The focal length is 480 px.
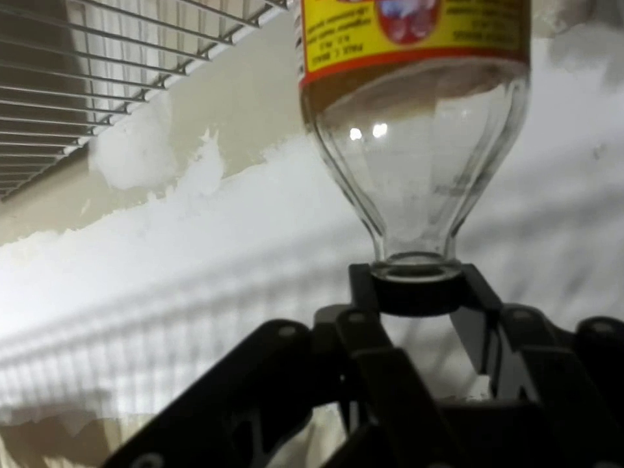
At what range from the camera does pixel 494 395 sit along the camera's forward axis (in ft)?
0.445

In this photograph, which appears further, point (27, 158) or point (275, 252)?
point (27, 158)

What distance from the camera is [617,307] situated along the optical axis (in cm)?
25.2

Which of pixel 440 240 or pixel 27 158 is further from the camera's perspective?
pixel 27 158

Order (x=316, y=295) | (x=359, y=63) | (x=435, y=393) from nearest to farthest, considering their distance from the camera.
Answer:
(x=359, y=63)
(x=435, y=393)
(x=316, y=295)

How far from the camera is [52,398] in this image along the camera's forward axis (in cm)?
58.4

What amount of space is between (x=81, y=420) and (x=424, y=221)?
0.548 metres

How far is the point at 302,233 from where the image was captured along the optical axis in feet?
1.189

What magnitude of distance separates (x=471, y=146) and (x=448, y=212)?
0.021 meters

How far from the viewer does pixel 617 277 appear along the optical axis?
0.824 feet

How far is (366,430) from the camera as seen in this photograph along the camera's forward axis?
8.8 cm

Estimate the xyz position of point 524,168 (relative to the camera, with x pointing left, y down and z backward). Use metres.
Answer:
(-0.123, -0.038, -0.271)

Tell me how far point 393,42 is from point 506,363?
8.6 cm

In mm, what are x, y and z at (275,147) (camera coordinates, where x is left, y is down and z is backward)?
(27, -67, -368)

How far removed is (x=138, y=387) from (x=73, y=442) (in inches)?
6.12

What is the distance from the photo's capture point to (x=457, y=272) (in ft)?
0.491

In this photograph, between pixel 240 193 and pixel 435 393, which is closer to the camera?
pixel 435 393

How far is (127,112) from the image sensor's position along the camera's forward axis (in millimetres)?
455

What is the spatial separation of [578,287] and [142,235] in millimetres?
374

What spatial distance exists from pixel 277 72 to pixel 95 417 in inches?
16.77

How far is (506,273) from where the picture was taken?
283 mm

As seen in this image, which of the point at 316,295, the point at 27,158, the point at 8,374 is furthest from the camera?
the point at 8,374

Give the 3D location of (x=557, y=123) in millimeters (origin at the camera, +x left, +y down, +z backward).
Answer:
(-136, -61, -259)
